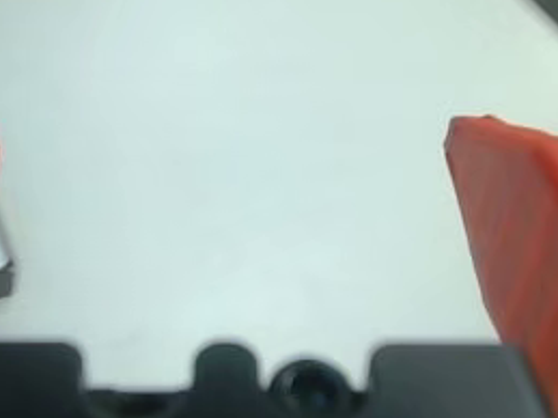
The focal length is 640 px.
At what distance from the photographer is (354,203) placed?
0.364m

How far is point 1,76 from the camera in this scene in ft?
1.033

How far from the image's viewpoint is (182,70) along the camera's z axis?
374 millimetres

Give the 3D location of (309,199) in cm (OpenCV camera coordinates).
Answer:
(1.6, -0.5, 35.0)

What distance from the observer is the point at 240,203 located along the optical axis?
0.329 meters

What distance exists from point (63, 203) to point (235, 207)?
0.283 ft

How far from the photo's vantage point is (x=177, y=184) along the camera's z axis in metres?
0.319

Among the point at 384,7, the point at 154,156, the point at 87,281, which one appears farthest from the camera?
the point at 384,7

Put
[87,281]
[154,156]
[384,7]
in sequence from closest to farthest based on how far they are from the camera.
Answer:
1. [87,281]
2. [154,156]
3. [384,7]

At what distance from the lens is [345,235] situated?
0.344m

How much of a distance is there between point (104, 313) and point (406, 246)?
0.565ft

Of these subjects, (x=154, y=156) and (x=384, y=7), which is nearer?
(x=154, y=156)

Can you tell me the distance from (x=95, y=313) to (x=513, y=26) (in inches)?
18.77

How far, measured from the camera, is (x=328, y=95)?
16.37 inches

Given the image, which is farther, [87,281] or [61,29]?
[61,29]

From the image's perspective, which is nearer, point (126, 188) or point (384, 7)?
point (126, 188)

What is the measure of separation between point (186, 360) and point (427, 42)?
0.347 meters

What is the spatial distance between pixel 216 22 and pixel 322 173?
13.1 cm

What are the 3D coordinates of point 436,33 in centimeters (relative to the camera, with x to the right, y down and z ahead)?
(12.5, -14.0, 52.4)

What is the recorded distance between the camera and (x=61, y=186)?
0.950 feet

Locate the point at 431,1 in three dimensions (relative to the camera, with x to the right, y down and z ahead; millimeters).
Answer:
(129, -176, 556)

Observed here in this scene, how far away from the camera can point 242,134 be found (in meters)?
0.361

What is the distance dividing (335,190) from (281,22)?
0.149m
